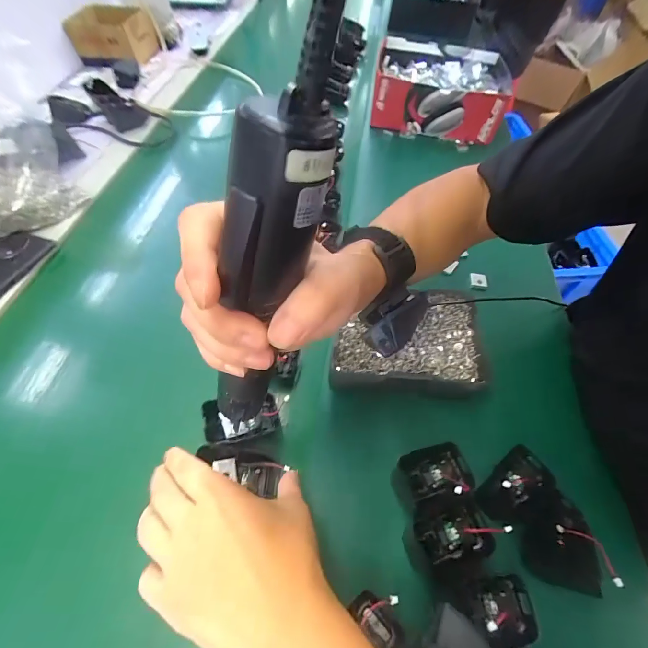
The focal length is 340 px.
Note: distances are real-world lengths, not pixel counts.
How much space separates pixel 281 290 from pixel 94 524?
66.8 centimetres

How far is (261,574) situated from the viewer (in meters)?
0.185

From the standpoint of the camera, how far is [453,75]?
0.711m

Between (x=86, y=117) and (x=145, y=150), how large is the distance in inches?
5.57

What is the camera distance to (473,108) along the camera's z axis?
604mm

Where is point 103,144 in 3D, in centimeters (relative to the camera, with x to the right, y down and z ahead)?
(-39.3, -31.9, 60.8)

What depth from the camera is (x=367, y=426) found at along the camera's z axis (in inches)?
15.20

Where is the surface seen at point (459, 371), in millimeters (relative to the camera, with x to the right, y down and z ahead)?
(136, 47, 342)

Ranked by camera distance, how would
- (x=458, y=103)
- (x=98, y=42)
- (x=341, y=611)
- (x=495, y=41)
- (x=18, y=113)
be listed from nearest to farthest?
(x=341, y=611)
(x=18, y=113)
(x=458, y=103)
(x=98, y=42)
(x=495, y=41)

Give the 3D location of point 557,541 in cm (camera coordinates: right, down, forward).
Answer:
(19.7, 18.3, 28.7)

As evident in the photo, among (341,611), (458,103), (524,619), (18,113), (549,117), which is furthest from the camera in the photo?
(549,117)

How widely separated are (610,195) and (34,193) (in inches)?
26.38

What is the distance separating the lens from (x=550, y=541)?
0.947 feet

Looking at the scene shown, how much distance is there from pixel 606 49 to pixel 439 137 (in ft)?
6.262

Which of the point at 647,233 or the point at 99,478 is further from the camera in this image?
the point at 99,478

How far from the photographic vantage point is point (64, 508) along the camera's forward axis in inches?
22.95

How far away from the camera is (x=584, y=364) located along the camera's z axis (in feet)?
1.202

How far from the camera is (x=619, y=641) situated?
0.286 meters

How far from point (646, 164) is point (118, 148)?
721 mm

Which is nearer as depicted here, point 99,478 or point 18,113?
point 18,113

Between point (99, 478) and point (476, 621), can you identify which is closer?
point (476, 621)

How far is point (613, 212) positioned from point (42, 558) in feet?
2.798

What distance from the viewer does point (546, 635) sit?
0.302 metres
